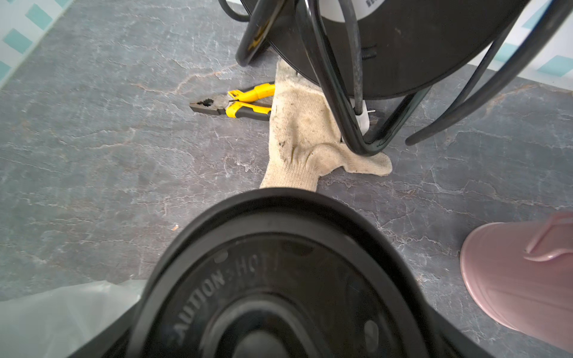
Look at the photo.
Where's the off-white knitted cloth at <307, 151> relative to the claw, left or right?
right

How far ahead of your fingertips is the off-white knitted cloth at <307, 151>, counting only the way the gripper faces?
0.167 m

